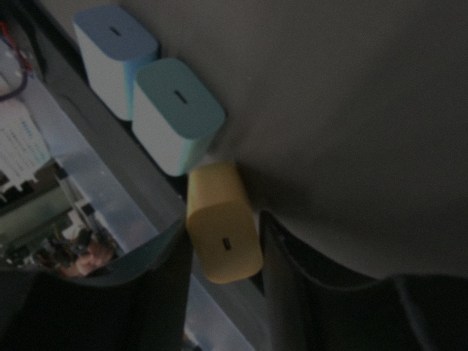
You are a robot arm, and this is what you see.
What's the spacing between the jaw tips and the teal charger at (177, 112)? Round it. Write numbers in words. six centimetres
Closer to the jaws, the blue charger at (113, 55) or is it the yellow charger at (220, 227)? the yellow charger
